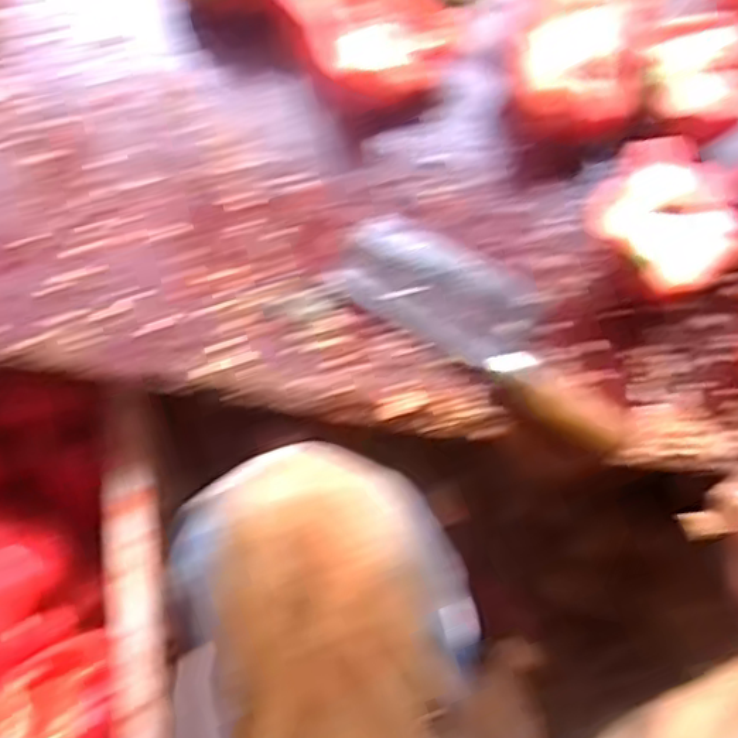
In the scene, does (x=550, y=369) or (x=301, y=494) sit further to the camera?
(x=550, y=369)

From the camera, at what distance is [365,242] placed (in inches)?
22.88

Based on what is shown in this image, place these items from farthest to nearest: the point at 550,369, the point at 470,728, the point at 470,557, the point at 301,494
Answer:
the point at 470,557, the point at 470,728, the point at 550,369, the point at 301,494

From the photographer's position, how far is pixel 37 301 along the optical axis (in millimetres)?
568

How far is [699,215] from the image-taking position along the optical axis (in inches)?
21.41

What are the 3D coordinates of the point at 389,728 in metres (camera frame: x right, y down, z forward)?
(0.009, 0.152, 0.346)

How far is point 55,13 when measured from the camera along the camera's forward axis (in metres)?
0.68

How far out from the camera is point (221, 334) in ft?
1.85

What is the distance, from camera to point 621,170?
574mm

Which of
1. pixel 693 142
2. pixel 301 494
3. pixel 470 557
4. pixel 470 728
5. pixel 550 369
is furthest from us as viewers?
pixel 470 557

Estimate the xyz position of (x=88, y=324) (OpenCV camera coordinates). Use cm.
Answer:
(-18.3, -2.8, 56.1)

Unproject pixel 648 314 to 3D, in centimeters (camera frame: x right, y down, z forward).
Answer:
(18.0, -3.4, 55.5)

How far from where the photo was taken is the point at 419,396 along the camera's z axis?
1.785 ft

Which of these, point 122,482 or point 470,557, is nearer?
point 122,482

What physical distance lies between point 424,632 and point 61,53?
522 mm

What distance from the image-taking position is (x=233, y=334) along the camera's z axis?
0.56 m

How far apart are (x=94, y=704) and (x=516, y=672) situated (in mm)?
395

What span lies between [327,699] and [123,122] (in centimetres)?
45.7

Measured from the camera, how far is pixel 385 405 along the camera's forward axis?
1.800ft

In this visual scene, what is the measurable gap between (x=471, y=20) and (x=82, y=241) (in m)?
0.32

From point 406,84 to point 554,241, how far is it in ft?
0.49

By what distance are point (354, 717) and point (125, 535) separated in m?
0.27

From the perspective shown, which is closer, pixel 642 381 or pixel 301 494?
pixel 301 494
